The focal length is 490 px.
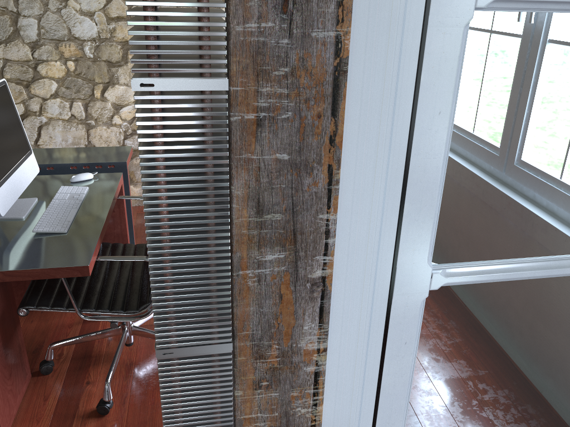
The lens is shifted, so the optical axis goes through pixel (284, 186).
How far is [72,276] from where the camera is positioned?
5.31 ft

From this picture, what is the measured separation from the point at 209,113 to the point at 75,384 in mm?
1934

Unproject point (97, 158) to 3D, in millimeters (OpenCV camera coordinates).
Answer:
(-983, -143, 2579)

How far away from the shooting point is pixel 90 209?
2002 mm

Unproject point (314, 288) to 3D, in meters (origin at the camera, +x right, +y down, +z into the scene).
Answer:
(0.05, 0.16, 0.75)

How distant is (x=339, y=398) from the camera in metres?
0.85

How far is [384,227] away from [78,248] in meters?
1.31

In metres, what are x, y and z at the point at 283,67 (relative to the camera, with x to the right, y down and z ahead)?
(0.00, -0.15, 0.61)

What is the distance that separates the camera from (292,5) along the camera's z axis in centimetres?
59

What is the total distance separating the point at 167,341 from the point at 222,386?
129 mm

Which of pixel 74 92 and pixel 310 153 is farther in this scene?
pixel 74 92

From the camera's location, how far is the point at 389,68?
647 millimetres

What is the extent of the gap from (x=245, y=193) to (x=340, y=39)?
0.77ft

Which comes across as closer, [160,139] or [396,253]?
[160,139]

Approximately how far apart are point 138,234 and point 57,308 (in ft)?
5.07

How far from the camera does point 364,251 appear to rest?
749 millimetres

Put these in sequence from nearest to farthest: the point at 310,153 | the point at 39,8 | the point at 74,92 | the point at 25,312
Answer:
the point at 310,153
the point at 25,312
the point at 39,8
the point at 74,92

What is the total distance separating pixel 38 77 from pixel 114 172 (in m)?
1.27

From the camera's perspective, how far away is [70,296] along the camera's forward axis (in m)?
1.79

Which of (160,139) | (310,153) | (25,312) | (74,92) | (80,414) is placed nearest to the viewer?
(160,139)

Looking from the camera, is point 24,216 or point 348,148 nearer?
point 348,148

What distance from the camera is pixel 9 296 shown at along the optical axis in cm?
192

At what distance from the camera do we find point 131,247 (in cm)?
233
